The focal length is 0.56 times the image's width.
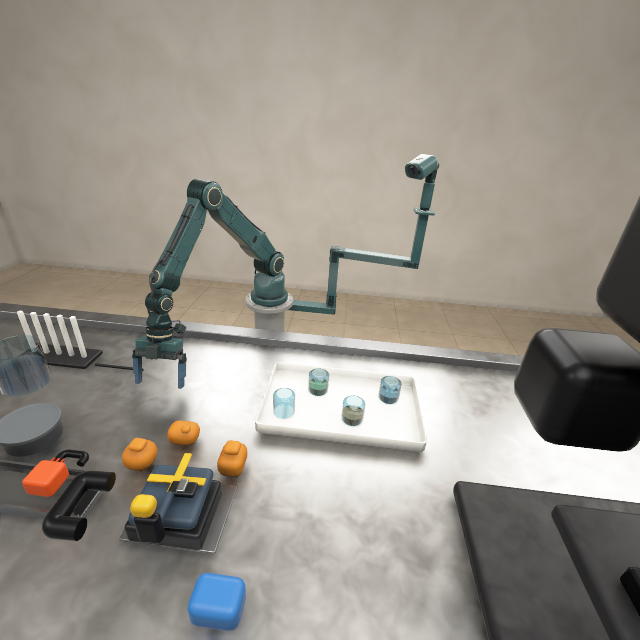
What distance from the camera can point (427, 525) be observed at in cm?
73.4

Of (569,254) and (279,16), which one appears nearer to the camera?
(279,16)

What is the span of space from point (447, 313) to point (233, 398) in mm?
2770

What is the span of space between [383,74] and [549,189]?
5.308 ft

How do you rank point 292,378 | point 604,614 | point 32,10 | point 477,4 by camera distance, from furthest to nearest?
1. point 32,10
2. point 477,4
3. point 292,378
4. point 604,614

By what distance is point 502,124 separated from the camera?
284.1 centimetres

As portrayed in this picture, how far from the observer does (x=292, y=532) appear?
706 millimetres

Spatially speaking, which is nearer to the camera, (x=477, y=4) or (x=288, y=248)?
(x=477, y=4)

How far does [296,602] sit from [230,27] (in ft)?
11.219

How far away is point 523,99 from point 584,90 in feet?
1.359

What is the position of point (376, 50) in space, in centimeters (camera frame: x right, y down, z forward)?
(41.2, -196.5, 270.0)

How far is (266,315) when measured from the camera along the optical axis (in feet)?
4.446

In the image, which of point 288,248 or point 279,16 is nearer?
point 279,16

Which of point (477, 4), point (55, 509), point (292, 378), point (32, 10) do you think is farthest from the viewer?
point (32, 10)

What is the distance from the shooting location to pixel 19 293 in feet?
10.691

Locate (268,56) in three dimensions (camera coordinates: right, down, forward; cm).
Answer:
(-38.7, -198.1, 278.4)

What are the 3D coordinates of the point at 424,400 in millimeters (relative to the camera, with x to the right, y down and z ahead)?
(299, 231, 1061)

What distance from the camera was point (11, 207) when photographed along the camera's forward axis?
3576 mm

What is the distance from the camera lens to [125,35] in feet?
9.226

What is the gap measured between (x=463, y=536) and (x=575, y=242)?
10.927 feet

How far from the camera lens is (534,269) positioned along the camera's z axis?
335.1 centimetres

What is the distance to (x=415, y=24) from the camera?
2607 millimetres

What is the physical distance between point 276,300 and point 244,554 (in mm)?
820
